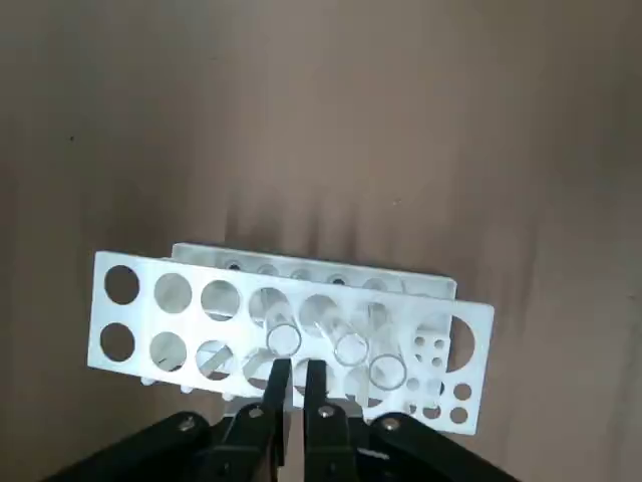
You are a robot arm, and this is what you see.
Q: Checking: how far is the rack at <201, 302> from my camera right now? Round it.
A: approximately 8 inches
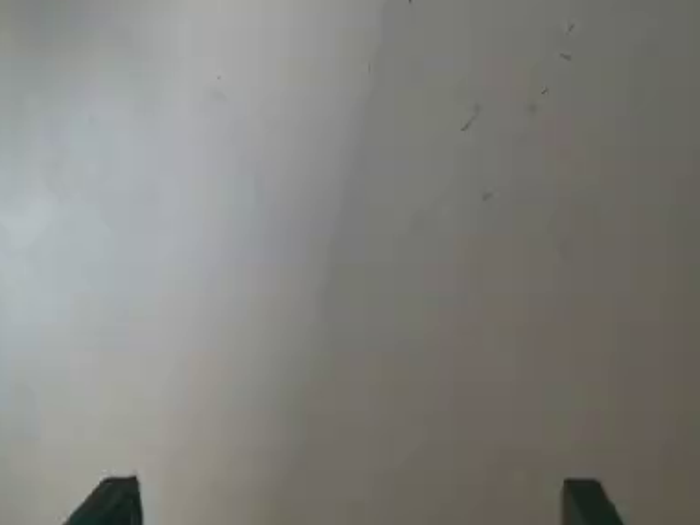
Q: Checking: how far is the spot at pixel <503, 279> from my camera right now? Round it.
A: approximately 22 inches
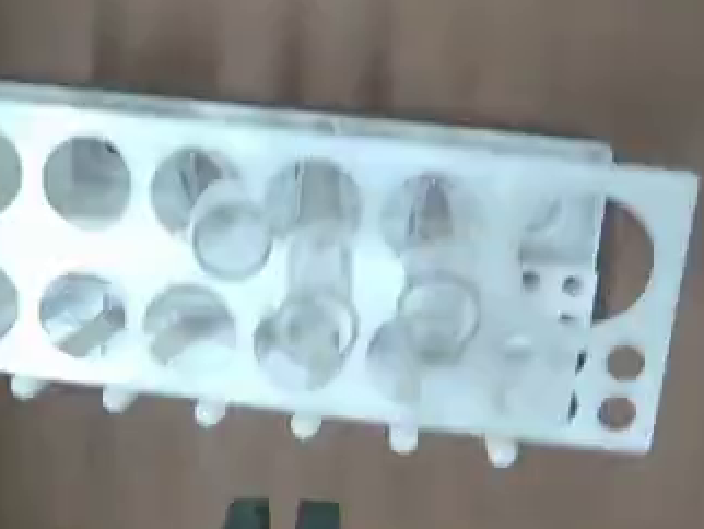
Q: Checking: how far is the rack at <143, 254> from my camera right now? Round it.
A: approximately 8 inches
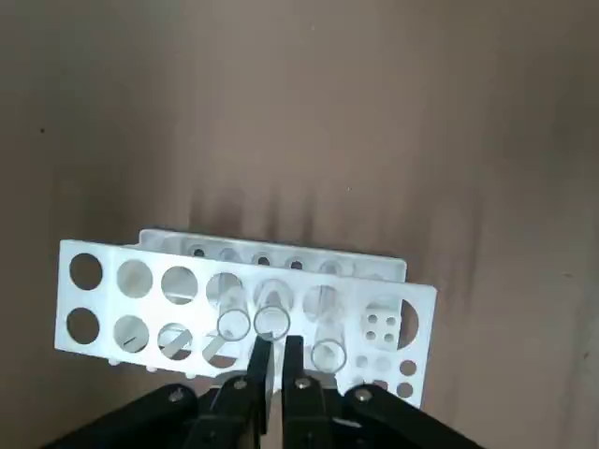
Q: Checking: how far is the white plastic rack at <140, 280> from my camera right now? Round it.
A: approximately 9 inches
